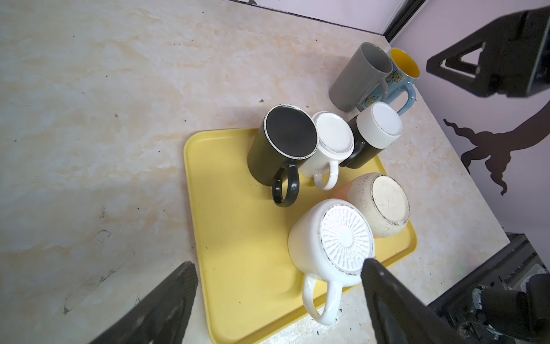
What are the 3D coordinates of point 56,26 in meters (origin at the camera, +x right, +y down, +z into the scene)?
(-0.348, -0.199, 0.300)

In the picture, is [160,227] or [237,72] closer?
[160,227]

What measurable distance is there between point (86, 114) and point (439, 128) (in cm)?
82.2

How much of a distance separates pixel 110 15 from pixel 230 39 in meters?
0.211

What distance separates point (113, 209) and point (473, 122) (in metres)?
0.883

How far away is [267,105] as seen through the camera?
0.387m

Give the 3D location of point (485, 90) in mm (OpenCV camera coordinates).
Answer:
(212, -70, 197)

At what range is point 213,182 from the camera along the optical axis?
0.939ft

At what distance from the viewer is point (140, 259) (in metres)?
0.225

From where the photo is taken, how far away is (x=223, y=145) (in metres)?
0.315

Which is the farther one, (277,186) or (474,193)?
(474,193)

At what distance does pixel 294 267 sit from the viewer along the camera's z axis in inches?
11.03

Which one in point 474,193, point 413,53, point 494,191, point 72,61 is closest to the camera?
point 72,61

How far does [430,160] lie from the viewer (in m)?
0.505

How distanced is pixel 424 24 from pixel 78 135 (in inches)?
38.16

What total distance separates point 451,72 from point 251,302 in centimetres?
35.5

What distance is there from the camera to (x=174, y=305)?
0.076m

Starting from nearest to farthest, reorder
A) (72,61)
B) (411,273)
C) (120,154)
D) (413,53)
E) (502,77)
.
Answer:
(502,77) < (120,154) < (72,61) < (411,273) < (413,53)

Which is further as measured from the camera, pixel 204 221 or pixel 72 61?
pixel 72 61

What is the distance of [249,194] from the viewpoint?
0.298 m

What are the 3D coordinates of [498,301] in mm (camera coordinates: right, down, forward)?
(382, 225, 333)

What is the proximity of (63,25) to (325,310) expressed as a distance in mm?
533

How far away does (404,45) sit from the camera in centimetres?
73.3
